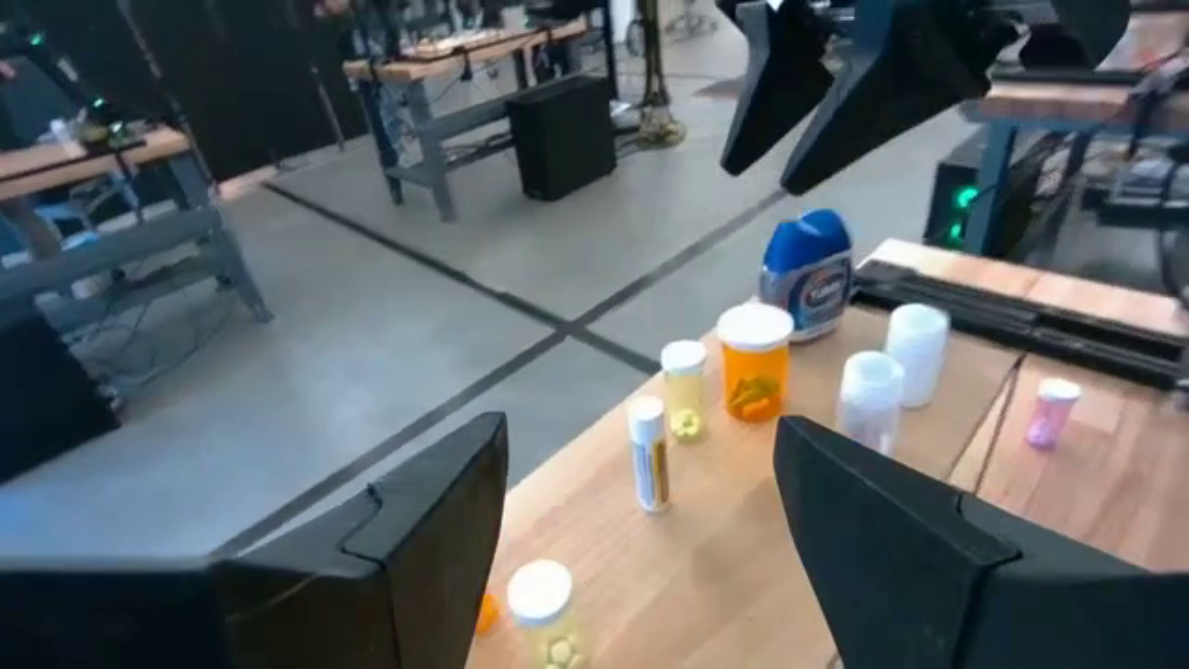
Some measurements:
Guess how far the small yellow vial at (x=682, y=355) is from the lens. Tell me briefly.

The camera is separated from the small yellow vial at (x=682, y=355) by 36.7 centimetres.

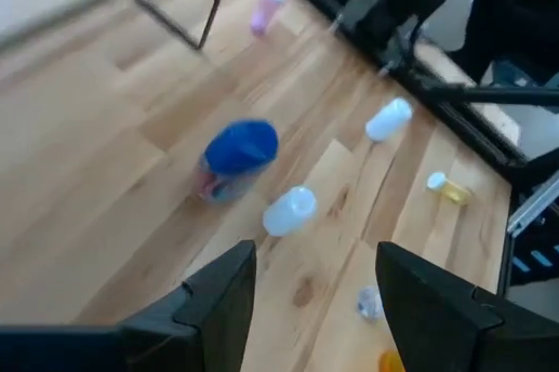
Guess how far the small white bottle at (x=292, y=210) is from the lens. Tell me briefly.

The camera is separated from the small white bottle at (x=292, y=210) by 32.3 centimetres.

